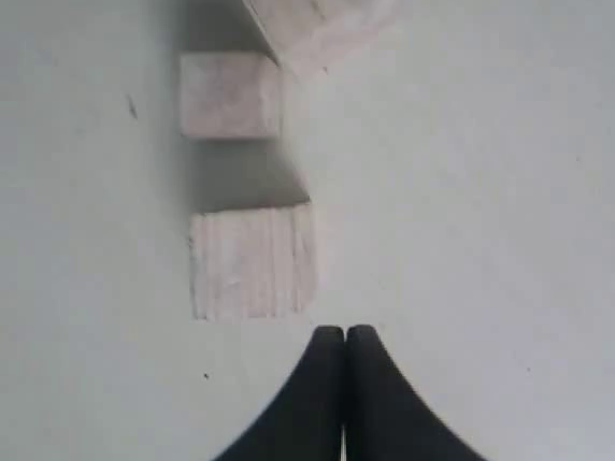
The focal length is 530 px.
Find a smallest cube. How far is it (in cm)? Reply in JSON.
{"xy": [228, 95], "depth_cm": 24.1}
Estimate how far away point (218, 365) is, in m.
0.295
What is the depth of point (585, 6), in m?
0.259
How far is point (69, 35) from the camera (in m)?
0.290
